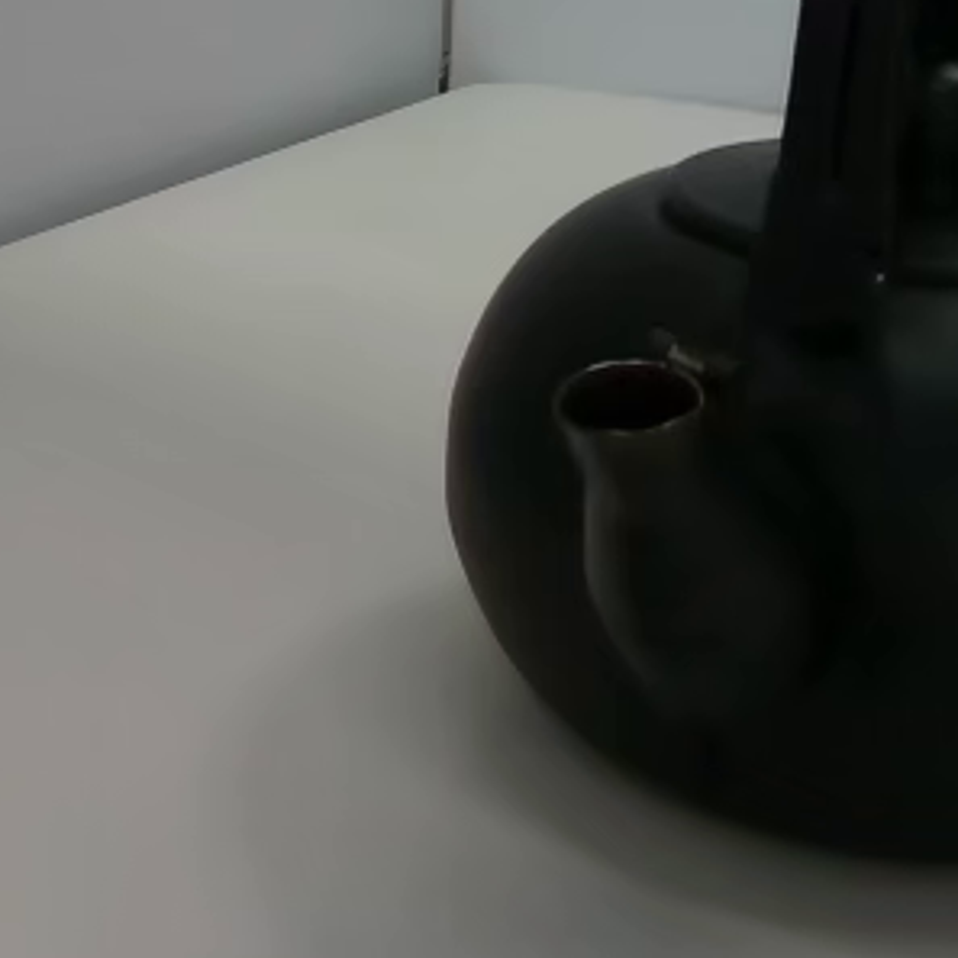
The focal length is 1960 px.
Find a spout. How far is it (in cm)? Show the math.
Pixel: (701, 591)
Opposite edges: (587, 579), (755, 495)
Span in the image = √((755 − 587)² + (579 − 495)²) = 188 px
Real span ≈ 2.2 cm
Depth = focal length × real span / span in the image = 1960 × 2.2 / 188 = 22.9 cm
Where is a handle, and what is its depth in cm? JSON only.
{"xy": [911, 8], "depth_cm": 25.5}
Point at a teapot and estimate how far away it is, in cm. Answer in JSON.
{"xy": [859, 427], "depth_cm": 25.1}
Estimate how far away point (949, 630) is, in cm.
25.0
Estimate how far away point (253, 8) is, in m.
0.681
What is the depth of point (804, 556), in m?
0.248
